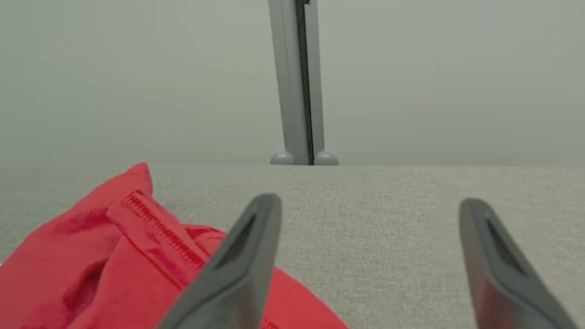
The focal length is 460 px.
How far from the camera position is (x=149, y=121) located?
2.504 ft

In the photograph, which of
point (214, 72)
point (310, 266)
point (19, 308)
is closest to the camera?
point (19, 308)

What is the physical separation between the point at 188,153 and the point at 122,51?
17.6 centimetres

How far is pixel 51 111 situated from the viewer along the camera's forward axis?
2.593ft

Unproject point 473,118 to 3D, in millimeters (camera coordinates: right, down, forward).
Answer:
(269, -70, 648)

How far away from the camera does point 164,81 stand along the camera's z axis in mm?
728

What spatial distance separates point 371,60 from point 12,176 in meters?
0.443

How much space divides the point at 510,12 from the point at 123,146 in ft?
2.044

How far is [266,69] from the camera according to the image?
68.7cm

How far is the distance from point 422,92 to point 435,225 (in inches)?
14.99

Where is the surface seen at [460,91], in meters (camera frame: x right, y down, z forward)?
(0.243, -0.108, 0.636)

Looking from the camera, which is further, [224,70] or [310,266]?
[224,70]

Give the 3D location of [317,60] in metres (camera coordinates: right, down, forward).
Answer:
(0.037, -0.150, 0.669)

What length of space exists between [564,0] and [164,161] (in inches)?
25.22

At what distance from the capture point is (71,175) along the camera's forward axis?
46.1cm

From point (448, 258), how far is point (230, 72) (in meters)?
0.501

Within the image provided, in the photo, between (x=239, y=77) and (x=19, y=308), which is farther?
(x=239, y=77)

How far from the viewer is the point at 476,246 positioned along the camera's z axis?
0.087 meters

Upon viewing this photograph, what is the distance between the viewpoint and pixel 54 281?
23.2 cm

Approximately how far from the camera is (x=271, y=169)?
43.7 centimetres

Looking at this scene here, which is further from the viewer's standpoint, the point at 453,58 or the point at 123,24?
the point at 123,24

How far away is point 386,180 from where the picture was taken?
38.9cm

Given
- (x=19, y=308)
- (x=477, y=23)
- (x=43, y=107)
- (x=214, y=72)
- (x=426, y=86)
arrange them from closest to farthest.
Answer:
(x=19, y=308)
(x=477, y=23)
(x=426, y=86)
(x=214, y=72)
(x=43, y=107)
